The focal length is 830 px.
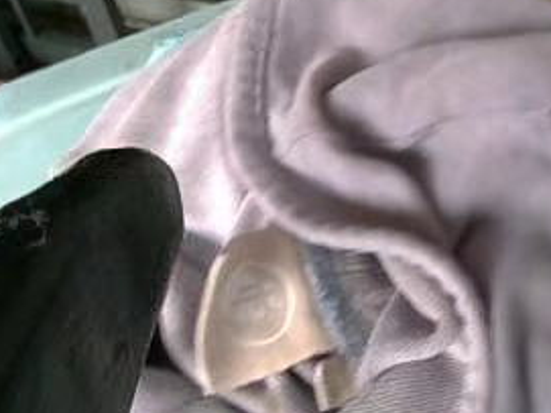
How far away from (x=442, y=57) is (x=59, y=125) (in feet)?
0.52

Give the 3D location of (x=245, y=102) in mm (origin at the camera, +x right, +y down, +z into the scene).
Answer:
(-8, -30, 241)

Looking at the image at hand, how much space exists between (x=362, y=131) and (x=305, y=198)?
0.02 metres

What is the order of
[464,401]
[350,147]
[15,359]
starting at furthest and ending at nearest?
[350,147] > [464,401] > [15,359]

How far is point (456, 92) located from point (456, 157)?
17mm

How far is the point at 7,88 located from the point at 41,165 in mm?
38

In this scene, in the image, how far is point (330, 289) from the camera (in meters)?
0.21

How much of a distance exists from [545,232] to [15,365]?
15.4cm

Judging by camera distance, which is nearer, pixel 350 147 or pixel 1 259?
pixel 1 259

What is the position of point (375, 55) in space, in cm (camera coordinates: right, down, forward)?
(2.9, -4.4, 23.9)

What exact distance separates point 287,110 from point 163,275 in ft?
0.44

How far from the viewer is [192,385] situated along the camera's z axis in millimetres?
225

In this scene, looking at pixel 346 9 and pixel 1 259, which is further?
pixel 346 9

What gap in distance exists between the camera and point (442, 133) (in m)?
0.21

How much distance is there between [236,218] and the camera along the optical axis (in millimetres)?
231

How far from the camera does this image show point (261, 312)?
0.22 m

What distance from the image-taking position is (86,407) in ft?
0.26

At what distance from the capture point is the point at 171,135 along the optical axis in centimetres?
26.1

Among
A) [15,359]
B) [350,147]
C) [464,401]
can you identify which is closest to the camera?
[15,359]

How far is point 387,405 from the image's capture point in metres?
0.19

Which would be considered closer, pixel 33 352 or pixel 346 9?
pixel 33 352

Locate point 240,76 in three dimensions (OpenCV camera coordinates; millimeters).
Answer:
(-10, -38, 245)

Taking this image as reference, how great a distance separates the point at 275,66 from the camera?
24.4 centimetres
